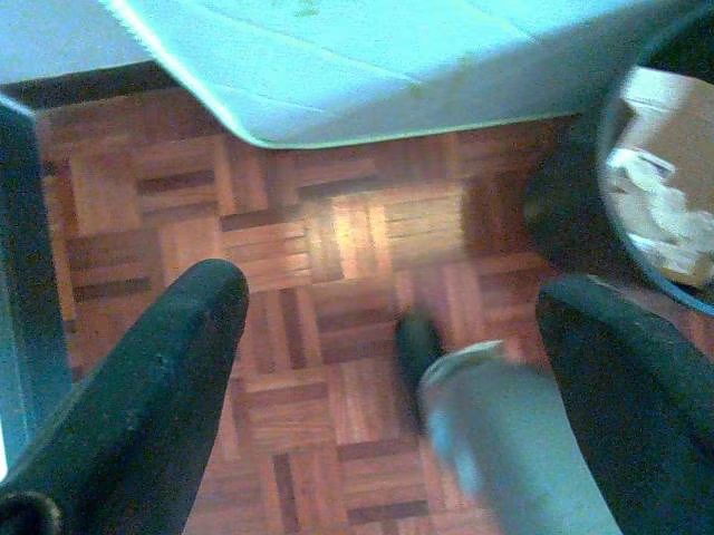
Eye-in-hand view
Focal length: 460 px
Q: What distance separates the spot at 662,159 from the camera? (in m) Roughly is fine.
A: Estimated at 0.46 metres.
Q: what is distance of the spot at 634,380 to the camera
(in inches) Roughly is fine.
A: About 3 inches from the camera.
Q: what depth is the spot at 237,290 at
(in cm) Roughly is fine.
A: Its depth is about 9 centimetres.
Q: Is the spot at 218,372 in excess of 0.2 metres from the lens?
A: No
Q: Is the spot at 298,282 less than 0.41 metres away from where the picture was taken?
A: No
